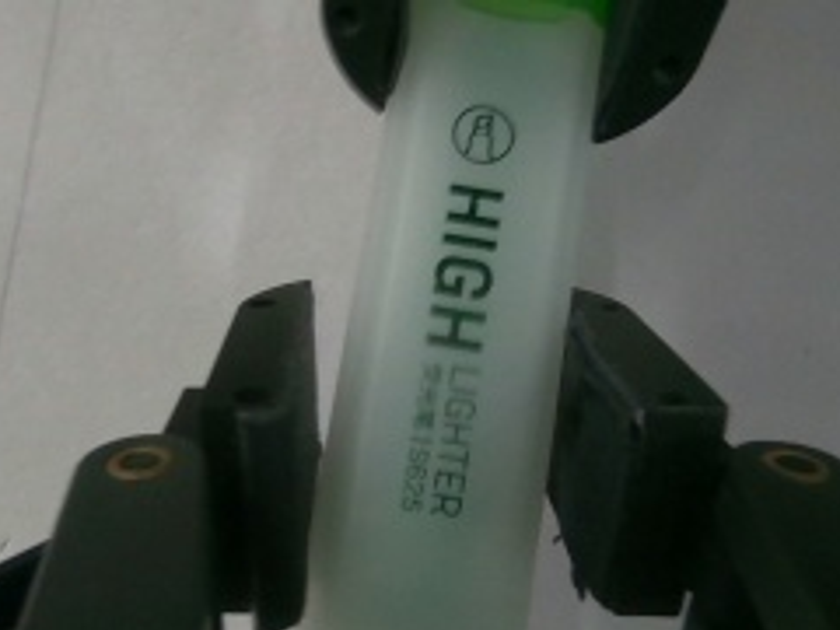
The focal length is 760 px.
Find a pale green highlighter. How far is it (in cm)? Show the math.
Pixel: (428, 505)
Endpoints: (347, 337), (558, 367)
Span in pixels = sqrt((558 - 347)^2 + (367 - 337)^2) = 213 px
True span: about 2.2 cm
Depth = focal length * true span / span in pixels = 760 * 2.2 / 213 = 7.8 cm
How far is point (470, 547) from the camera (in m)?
0.07
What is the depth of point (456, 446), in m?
0.07
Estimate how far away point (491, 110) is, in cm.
7.7
